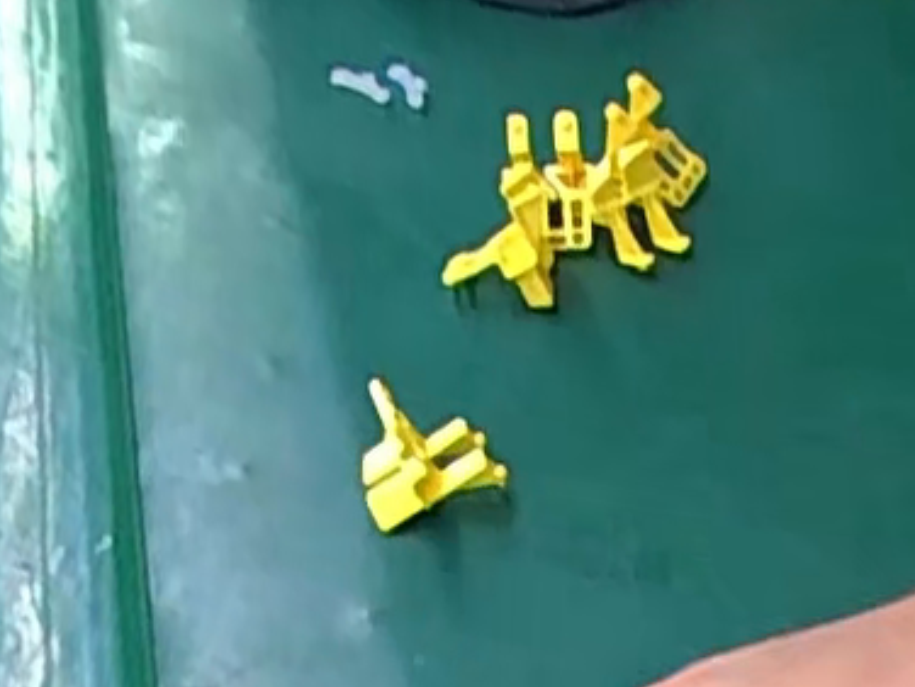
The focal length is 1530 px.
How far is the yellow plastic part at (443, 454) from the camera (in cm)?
33.6
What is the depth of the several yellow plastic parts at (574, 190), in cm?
41.0
